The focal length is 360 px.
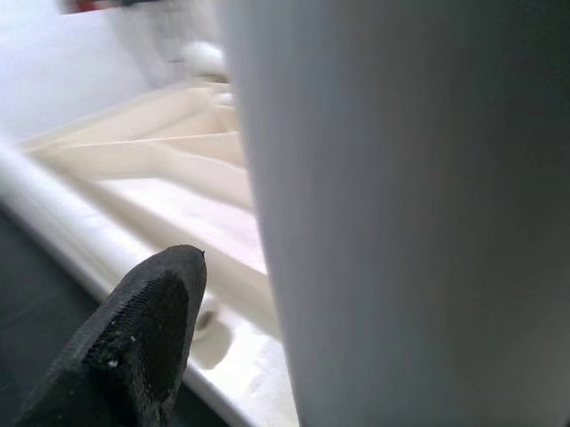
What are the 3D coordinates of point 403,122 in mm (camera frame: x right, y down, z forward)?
(21, -16, 64)

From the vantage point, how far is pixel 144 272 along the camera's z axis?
0.262ft

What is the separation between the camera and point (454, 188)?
6.1 centimetres

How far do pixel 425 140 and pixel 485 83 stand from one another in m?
0.012

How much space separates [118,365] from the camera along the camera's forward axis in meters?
0.061

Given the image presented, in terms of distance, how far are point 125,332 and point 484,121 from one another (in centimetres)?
7.0

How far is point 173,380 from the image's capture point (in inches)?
2.95

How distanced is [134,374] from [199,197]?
0.777ft

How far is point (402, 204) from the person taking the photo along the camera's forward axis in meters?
0.067

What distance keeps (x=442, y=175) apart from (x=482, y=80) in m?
0.016

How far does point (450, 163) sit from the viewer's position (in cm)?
6.0

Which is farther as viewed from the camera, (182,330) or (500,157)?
(182,330)

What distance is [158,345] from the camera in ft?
0.231

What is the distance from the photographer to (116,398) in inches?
2.43

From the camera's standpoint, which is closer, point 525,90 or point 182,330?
point 525,90

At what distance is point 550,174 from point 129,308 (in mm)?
77

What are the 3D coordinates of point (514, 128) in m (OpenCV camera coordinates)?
(0.036, -0.013, 0.055)

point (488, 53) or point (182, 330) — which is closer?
point (488, 53)

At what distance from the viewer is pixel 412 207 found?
0.066 meters

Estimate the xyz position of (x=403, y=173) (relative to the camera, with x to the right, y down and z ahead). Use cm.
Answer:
(2.2, -0.7, 6.7)
